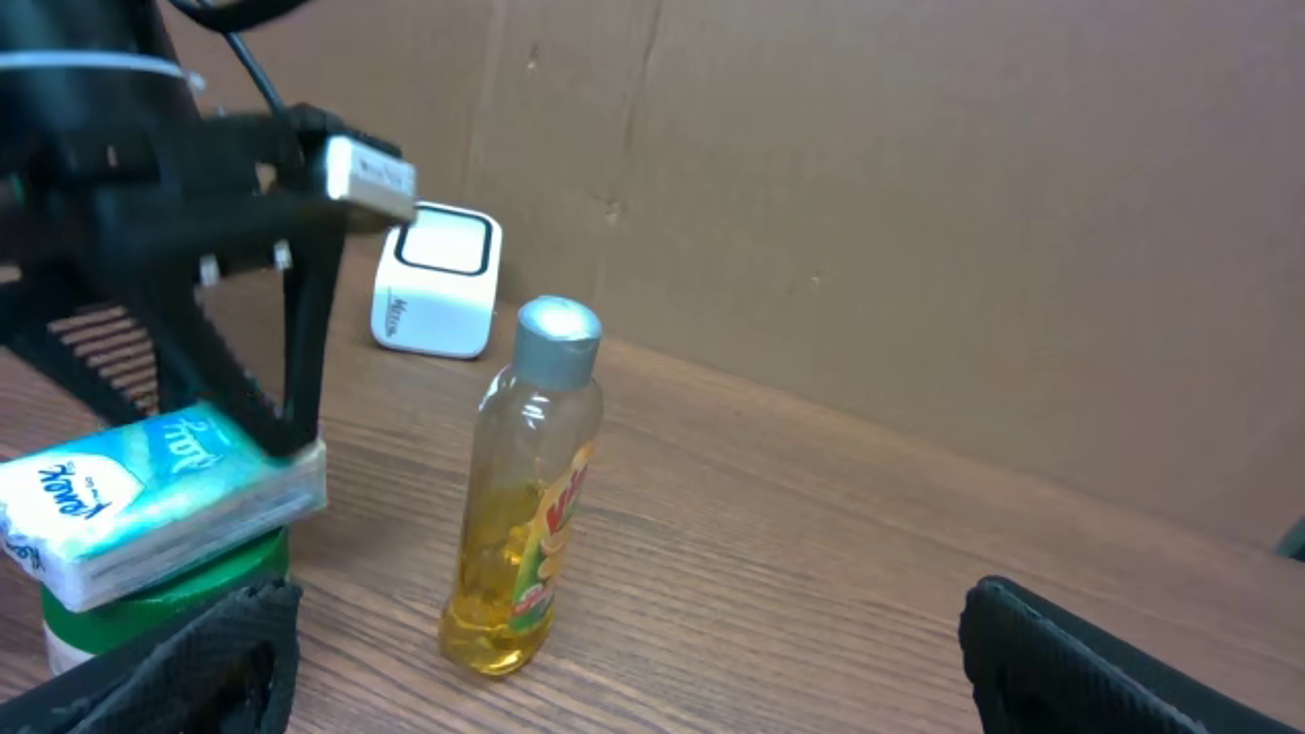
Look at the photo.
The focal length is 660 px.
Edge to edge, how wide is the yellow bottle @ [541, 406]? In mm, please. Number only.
41
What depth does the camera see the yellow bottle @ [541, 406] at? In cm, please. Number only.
24.0
